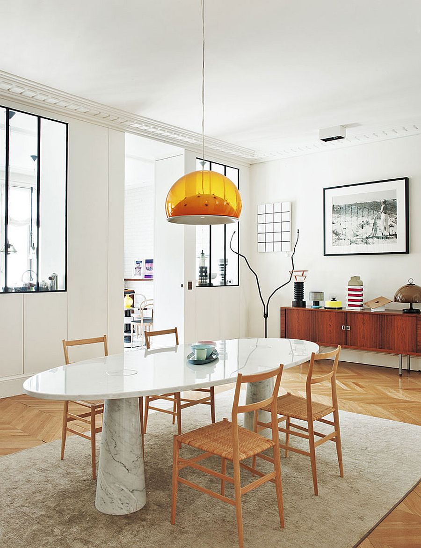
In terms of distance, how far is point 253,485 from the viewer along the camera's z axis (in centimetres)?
221

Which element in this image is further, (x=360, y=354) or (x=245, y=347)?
(x=360, y=354)

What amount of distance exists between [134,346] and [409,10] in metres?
6.11

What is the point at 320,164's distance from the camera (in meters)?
6.83

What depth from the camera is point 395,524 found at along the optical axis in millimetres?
2398

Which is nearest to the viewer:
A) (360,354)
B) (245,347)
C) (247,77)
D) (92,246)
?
(245,347)

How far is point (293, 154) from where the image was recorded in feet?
23.1

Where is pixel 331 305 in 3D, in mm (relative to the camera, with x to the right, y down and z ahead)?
(1581, 410, 6215)

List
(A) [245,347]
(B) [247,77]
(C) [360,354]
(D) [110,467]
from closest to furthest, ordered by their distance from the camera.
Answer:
(D) [110,467]
(A) [245,347]
(B) [247,77]
(C) [360,354]

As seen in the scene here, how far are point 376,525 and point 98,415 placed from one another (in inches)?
96.5

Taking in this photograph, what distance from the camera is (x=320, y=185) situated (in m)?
6.81

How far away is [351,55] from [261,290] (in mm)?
4153

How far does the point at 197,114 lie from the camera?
5.48 meters

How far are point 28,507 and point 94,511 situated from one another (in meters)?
0.37

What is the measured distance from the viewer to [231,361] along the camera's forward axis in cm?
301

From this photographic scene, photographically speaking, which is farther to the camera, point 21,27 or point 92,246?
point 92,246

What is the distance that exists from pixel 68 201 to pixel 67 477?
10.1ft

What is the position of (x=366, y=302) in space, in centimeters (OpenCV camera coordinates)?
(200, 36, 607)

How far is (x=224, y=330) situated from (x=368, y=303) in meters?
2.20

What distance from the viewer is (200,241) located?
23.5ft

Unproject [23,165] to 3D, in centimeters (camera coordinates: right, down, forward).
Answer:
(-241, -140, 612)

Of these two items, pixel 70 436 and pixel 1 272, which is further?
pixel 1 272

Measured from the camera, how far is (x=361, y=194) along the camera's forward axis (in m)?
6.37
